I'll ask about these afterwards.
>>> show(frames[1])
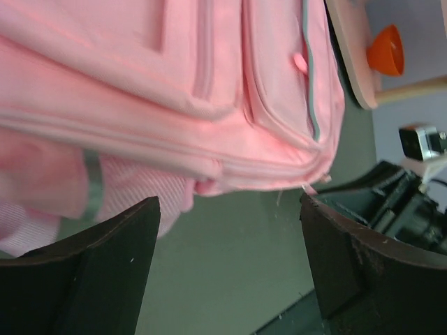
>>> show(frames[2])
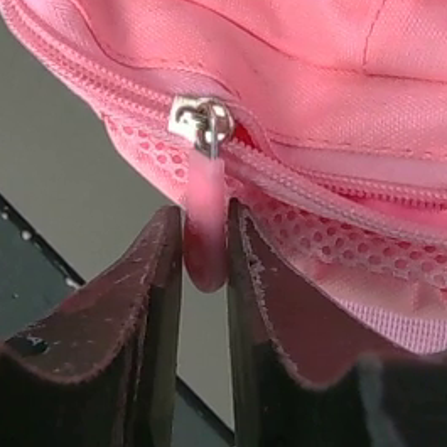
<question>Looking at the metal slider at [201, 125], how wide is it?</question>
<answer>0.013 metres</answer>
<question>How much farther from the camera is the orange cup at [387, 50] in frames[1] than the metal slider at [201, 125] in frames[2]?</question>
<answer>0.451 metres</answer>
